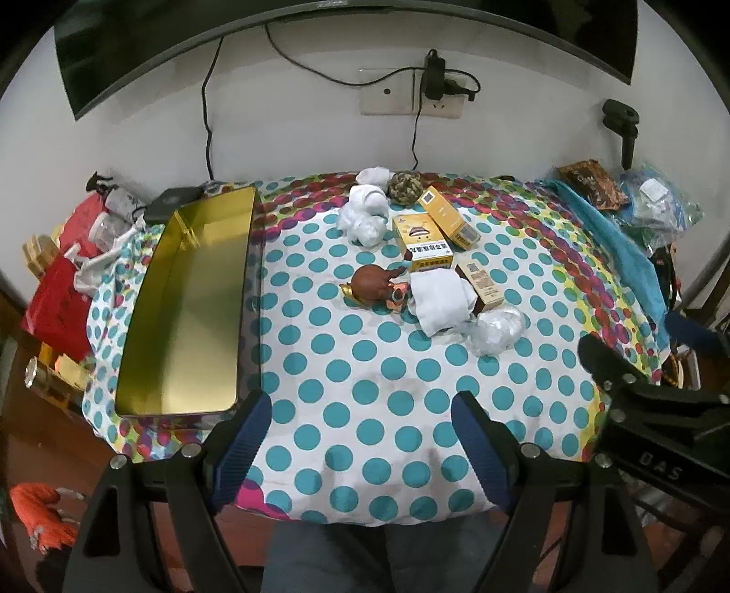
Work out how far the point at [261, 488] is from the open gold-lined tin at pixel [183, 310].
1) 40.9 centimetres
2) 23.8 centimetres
2) 23.8 centimetres
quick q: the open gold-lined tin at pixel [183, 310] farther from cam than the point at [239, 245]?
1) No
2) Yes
1) No
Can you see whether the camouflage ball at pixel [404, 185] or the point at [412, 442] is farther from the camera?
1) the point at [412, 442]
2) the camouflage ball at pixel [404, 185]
2) the camouflage ball at pixel [404, 185]
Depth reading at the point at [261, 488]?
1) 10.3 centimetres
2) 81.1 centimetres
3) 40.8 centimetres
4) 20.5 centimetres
4) 20.5 centimetres
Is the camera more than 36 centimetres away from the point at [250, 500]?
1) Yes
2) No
2) No
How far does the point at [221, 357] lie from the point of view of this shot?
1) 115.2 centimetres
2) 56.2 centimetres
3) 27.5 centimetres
3) 27.5 centimetres
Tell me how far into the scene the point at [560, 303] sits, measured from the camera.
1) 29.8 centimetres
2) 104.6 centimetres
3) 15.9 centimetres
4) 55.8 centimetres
1) 29.8 centimetres
